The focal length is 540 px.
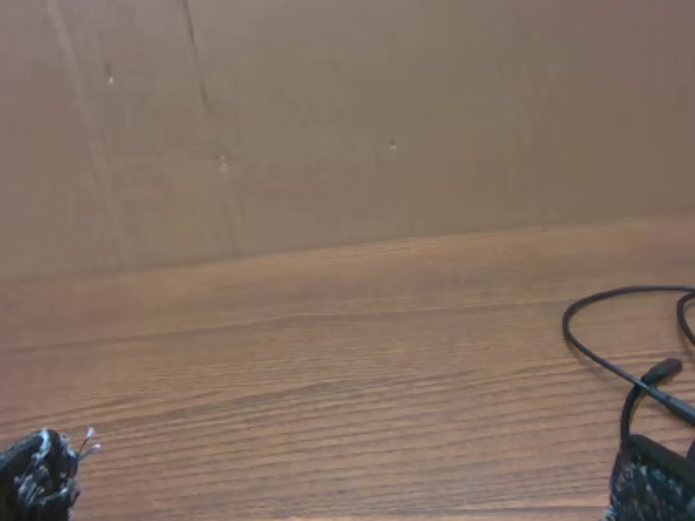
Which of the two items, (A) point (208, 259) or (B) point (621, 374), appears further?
(A) point (208, 259)

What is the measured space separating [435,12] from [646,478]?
1.771 feet

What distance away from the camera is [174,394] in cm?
42.4

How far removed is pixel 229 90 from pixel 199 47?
52 mm

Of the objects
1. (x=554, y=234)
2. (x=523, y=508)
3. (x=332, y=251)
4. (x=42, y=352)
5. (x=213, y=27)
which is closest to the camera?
(x=523, y=508)

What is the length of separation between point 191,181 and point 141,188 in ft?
0.201

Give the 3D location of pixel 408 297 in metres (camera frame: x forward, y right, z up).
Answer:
(0.514, 0.059, -0.036)

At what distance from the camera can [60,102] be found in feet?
1.950

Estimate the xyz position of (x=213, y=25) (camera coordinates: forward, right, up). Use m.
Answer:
(0.556, -0.139, 0.242)

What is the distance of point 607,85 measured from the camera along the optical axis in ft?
1.845

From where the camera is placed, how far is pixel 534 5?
533 mm

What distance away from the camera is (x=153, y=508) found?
32.4 cm

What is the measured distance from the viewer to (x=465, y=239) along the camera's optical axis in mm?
617

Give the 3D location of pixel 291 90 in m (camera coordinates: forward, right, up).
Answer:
(0.580, -0.061, 0.183)

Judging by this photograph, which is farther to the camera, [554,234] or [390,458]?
[554,234]

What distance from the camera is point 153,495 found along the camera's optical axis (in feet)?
1.093

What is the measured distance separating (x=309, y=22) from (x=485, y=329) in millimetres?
353

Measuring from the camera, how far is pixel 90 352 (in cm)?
50.1

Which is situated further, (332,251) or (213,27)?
(332,251)

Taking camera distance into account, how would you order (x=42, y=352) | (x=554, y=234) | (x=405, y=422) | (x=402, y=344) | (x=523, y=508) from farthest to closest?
(x=554, y=234), (x=42, y=352), (x=402, y=344), (x=405, y=422), (x=523, y=508)

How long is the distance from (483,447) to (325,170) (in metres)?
0.373

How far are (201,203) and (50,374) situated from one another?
0.251 meters

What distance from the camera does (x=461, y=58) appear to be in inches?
21.96
